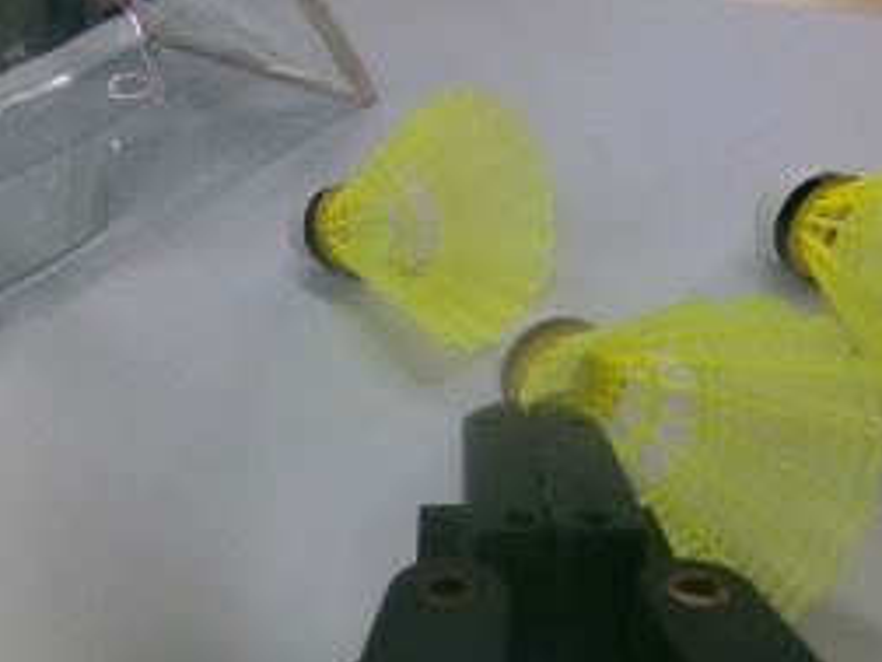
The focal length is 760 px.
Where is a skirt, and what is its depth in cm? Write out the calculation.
Position in the image: (736, 464)
Opposite edges: (634, 319), (857, 537)
Span in the image = sqrt((857 - 634)**2 + (537 - 319)**2) = 312 px
Real span ~ 6.0 cm
Depth = focal length * real span / span in the image = 760 * 6.0 / 312 = 14.6 cm
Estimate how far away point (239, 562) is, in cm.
17.5
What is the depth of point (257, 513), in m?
0.185
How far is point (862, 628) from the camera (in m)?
0.140
